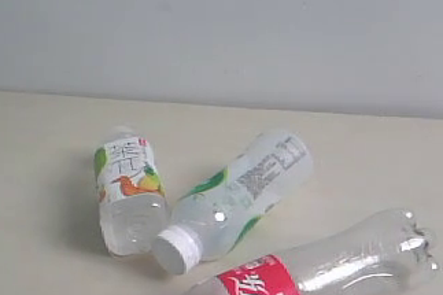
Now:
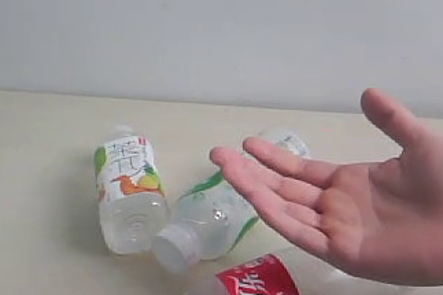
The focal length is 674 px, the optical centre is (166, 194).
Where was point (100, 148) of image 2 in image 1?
[101, 149]
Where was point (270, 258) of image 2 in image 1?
[271, 259]
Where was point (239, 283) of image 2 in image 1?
[239, 284]
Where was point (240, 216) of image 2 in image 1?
[241, 216]
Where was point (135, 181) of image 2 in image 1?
[135, 182]
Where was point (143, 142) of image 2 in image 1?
[143, 142]
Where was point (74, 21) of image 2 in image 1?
[74, 22]
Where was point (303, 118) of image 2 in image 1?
[303, 119]
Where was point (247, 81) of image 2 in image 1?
[247, 82]
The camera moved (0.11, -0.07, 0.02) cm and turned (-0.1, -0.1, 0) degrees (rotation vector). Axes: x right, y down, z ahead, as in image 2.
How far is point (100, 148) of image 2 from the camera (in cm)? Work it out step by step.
Match in image 1: (101, 149)
Lens distortion: small
Without the rotation = (101, 149) rotated by (0.1, 0.1, 0) degrees = (102, 148)
Parallax in x = 102 - 100 = 2 px, too small to triangulate
Estimated depth ≈ 65.8 cm
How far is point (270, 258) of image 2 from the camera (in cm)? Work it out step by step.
Match in image 1: (271, 259)
Lens distortion: small
Without the rotation = (271, 259) rotated by (0.1, 0.1, 0) degrees = (272, 258)
Parallax in x = 272 - 270 = 2 px, too small to triangulate
Estimated depth ≈ 49.0 cm
